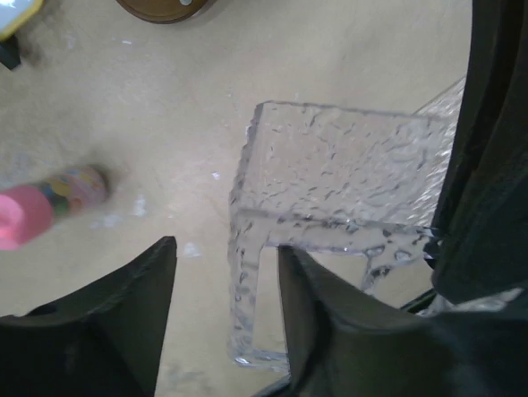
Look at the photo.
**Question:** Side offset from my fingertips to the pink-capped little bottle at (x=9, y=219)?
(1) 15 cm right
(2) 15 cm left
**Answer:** (2) 15 cm left

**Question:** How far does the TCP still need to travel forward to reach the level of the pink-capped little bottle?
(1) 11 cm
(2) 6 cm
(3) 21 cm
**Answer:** (2) 6 cm

